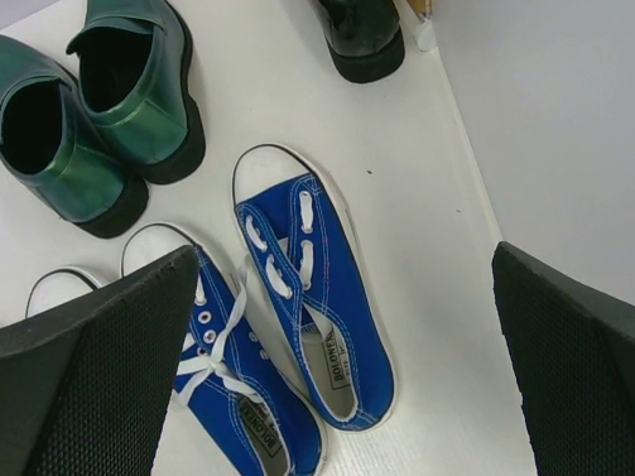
To fit around the shoe at pixel (293, 219), the fingers should spread 74 mm.
The distance from the camera to the shoe at pixel (293, 219) is 397 mm.
In camera coordinates, the blue canvas sneaker at pixel (229, 383) has a depth of 346 mm.
The longest side of the shoe at pixel (293, 219) is approximately 244 mm.
